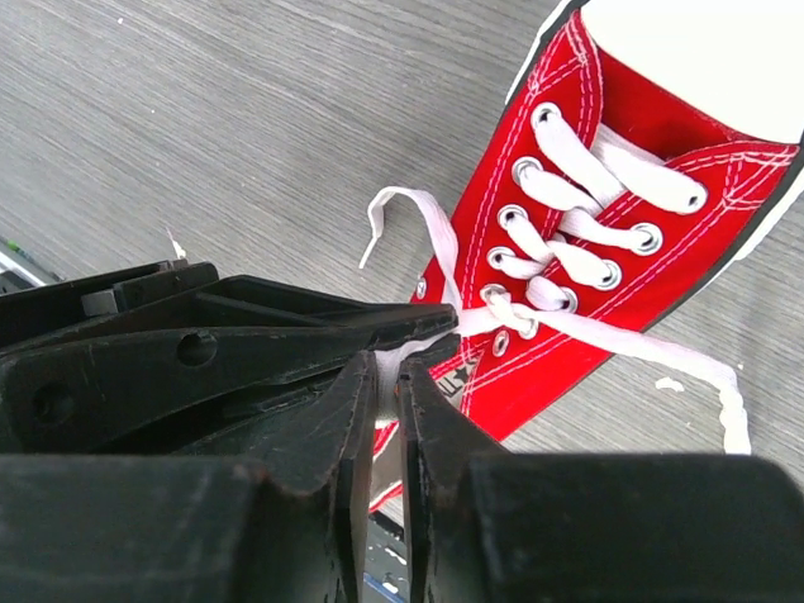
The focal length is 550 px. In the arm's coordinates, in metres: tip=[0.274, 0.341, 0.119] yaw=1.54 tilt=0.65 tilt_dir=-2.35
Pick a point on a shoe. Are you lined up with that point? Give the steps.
Shoe: pixel (683, 96)
Going straight down, the gripper lands at: (409, 339)
Error right in the image ≈ 0.055 m
Error up in the image ≈ 0.066 m
Image right, in the arm's axes = (cos(yaw), sin(yaw)) = (cos(1.54), sin(1.54)) = (0.031, 1.000)
Image up, in the arm's axes = (-sin(yaw), cos(yaw)) = (-1.000, 0.031)
Move = error right × image right + error up × image up = 0.055 × (0.031, 1.000) + 0.066 × (-1.000, 0.031) = (-0.064, 0.057) m
New position = tip + move = (0.274, 0.341) + (-0.064, 0.057) = (0.210, 0.398) m
Length of the move = √((-0.064)² + 0.057²) = 0.086 m
Lined up (within 0.02 m)? 0.086 ≥ 0.02, so no
